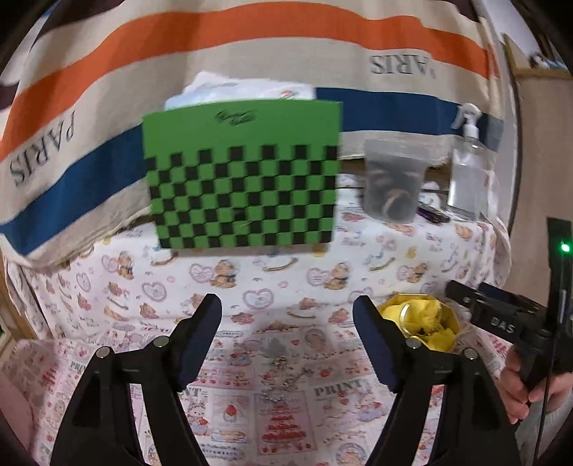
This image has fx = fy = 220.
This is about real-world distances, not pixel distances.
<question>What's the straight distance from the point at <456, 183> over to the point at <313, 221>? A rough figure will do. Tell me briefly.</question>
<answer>Roughly 300 mm in a straight line.</answer>
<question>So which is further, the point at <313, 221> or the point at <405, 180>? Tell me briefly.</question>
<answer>The more distant is the point at <405, 180>.</answer>
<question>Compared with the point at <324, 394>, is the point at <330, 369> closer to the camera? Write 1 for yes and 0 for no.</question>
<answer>0</answer>
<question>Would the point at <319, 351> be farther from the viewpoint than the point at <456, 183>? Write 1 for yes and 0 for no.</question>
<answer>0</answer>
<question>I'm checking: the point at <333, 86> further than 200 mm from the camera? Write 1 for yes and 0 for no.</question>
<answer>1</answer>
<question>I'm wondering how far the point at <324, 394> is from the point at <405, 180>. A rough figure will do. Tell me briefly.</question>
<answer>It's about 266 mm.</answer>
